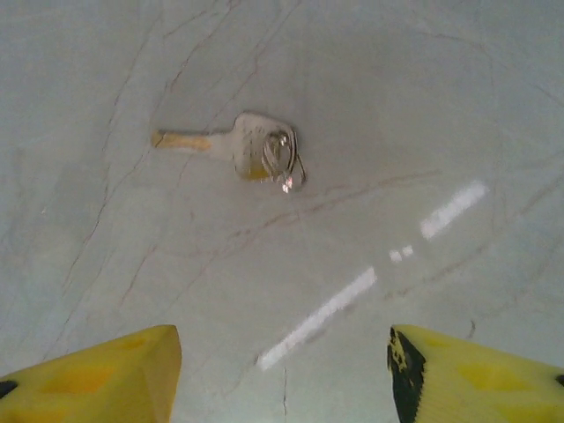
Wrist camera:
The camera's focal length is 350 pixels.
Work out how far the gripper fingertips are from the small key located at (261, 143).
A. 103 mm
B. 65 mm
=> B. 65 mm
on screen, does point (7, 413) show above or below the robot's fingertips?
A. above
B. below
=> B. below
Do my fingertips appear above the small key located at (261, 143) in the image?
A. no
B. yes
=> A. no
